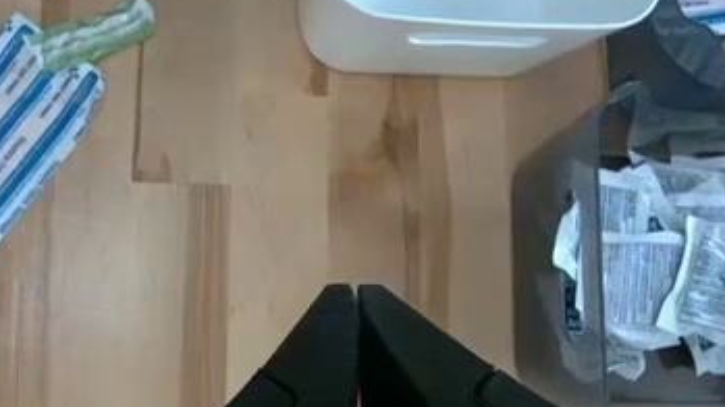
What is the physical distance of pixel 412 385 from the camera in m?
0.073

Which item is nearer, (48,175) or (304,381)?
(304,381)

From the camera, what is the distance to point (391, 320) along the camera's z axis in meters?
0.091

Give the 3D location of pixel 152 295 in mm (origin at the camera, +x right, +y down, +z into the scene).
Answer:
(-90, 40, 284)

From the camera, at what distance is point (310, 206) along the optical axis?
1.010 ft

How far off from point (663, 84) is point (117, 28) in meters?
0.244

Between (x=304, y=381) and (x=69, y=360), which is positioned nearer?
(x=304, y=381)

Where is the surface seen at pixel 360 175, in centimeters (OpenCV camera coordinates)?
(-0.2, -1.3, 31.6)

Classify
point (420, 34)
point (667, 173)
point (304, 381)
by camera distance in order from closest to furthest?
point (304, 381) < point (420, 34) < point (667, 173)

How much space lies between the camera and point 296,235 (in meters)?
0.304

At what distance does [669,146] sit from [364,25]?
17.8 centimetres

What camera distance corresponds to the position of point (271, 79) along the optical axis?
313 mm

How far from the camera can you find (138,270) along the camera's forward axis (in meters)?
0.284

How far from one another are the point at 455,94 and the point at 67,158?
18.4 centimetres

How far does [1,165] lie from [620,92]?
25.4 cm

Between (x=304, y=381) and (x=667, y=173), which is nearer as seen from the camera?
(x=304, y=381)

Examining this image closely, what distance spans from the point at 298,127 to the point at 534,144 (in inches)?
4.67

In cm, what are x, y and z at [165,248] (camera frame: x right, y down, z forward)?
(-8.6, 1.9, 28.8)

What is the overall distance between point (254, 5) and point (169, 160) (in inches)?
3.37

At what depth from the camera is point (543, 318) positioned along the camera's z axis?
30.1 centimetres

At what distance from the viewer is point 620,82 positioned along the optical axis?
35.2 centimetres

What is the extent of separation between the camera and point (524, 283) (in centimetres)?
32.1

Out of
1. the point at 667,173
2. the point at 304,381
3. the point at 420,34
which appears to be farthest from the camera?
the point at 667,173
